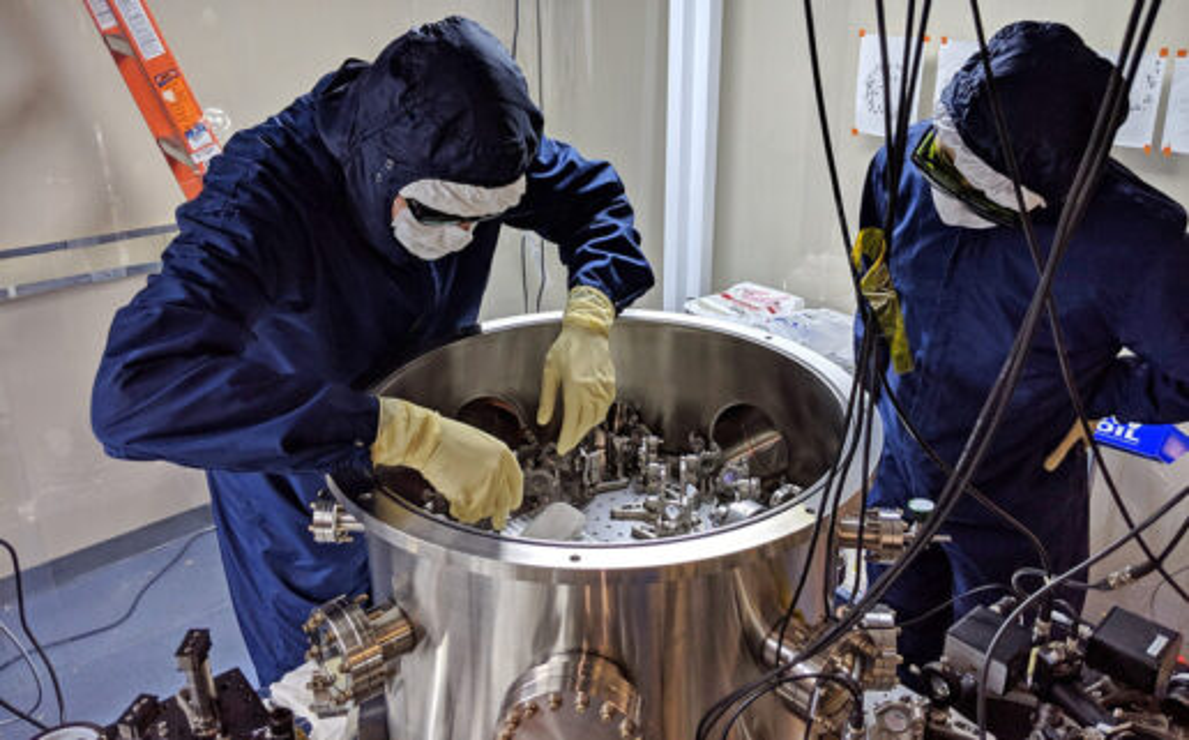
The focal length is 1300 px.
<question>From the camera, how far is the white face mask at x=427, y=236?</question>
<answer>1.89 metres</answer>
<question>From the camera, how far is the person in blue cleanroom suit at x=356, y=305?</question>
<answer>1.97 metres</answer>
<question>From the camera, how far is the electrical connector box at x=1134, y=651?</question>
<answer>1.52 metres</answer>
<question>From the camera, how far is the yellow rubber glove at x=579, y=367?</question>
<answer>1.91 metres</answer>
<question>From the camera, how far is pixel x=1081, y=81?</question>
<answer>1.90 metres</answer>
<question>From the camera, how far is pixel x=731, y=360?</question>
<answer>1.92 metres</answer>
